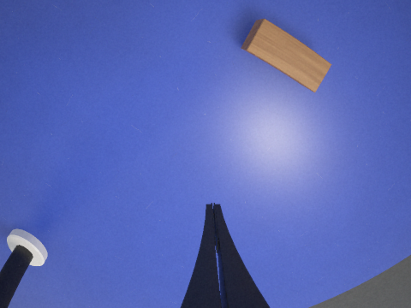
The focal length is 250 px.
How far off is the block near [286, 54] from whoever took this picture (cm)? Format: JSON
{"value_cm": 20.8}

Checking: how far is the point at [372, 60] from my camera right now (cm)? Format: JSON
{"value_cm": 23.9}

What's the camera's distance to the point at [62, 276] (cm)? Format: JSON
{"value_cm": 42.3}

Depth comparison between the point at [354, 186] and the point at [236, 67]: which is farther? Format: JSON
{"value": "point at [354, 186]"}

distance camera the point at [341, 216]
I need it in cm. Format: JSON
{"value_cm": 35.0}

